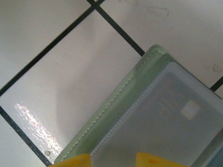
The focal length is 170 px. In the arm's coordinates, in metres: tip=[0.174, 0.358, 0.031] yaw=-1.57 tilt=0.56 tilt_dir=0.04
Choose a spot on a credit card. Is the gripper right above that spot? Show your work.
Credit card: pixel (172, 124)
Going straight down, the gripper lands at: (112, 158)
Error right in the picture ≈ 0.037 m
Error up in the picture ≈ 0.021 m
Picture right, in the arm's axes = (cos(yaw), sin(yaw)) = (cos(-1.57), sin(-1.57)) = (0.001, -1.000)
Picture up, in the arm's axes = (-sin(yaw), cos(yaw)) = (1.000, 0.001)
Move = error right * picture right + error up * picture up = 0.037 * (0.001, -1.000) + 0.021 * (1.000, 0.001) = (0.021, -0.037) m
Target = tip + move = (0.174, 0.358) + (0.021, -0.037) = (0.195, 0.321) m
Length of the move = sqrt(0.021^2 + (-0.037)^2) = 0.043 m
Lined up (within 0.02 m)? 0.043 >= 0.02, so no
